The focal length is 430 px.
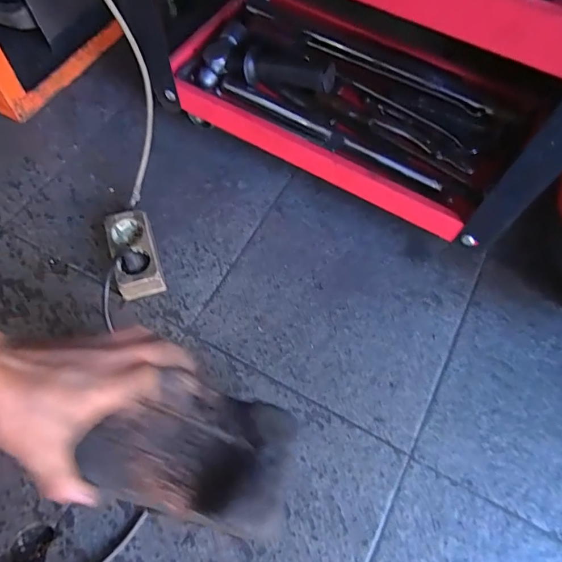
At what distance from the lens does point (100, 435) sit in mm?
326

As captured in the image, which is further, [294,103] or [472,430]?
[294,103]

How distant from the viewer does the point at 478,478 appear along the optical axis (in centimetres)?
47.4

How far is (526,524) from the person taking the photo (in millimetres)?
456

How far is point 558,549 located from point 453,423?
0.508 ft

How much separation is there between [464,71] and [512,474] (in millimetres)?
537

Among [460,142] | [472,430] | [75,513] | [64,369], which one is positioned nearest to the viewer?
[64,369]

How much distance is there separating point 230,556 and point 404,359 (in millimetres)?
290

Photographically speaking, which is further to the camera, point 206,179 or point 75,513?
point 206,179

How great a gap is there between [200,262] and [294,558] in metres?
0.356

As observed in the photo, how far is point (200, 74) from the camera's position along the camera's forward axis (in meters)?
0.597

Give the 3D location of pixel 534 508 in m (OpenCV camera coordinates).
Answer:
(0.274, 0.246, 0.462)

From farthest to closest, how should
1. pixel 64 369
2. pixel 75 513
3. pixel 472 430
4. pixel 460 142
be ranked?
pixel 460 142 > pixel 472 430 > pixel 75 513 > pixel 64 369

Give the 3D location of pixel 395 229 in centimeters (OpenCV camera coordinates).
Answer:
(16.2, -7.4, 60.6)

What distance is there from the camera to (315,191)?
625mm

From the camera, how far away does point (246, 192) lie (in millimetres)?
623

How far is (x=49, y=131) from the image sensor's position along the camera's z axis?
2.118ft

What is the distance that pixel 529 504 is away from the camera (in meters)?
0.464

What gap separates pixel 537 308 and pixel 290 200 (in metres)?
0.363

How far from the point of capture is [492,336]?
546mm

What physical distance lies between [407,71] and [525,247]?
0.303m

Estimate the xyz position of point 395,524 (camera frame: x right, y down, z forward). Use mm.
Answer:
(121, 256, 451)

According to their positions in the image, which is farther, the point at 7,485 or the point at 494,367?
the point at 494,367
